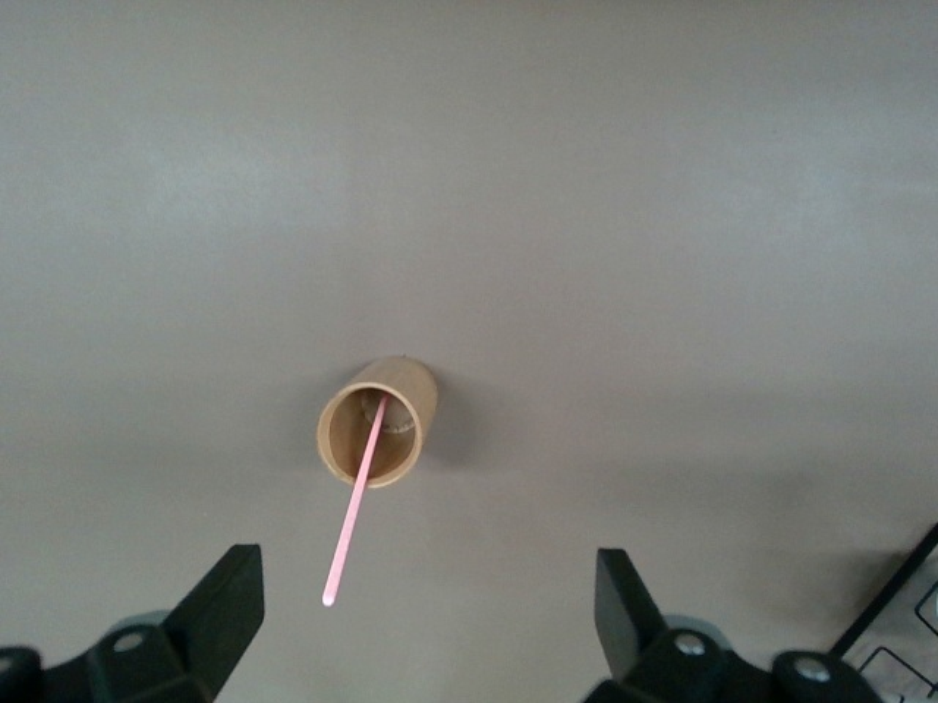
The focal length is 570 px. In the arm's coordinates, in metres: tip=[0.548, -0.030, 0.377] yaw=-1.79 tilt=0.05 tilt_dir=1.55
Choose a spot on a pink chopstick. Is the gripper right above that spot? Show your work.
Pink chopstick: at (333, 579)
Going straight down, the gripper lands at: (475, 367)
Gap right in the image ≈ -0.085 m
Gap up in the image ≈ -0.103 m
Image right, in the arm's axes = (cos(yaw), sin(yaw)) = (cos(-1.79), sin(-1.79)) = (-0.217, -0.976)
Image up, in the arm's axes = (-sin(yaw), cos(yaw)) = (0.976, -0.217)
Move = gap right * image right + gap up * image up = -0.085 * (-0.217, -0.976) + (-0.103) * (0.976, -0.217) = (-0.082, 0.105) m
New position = tip + move = (0.548, -0.030) + (-0.082, 0.105) = (0.466, 0.075) m
Length of the move = sqrt((-0.082)^2 + 0.105^2) = 0.133 m
Lined up (within 0.02 m)? 0.133 >= 0.02, so no
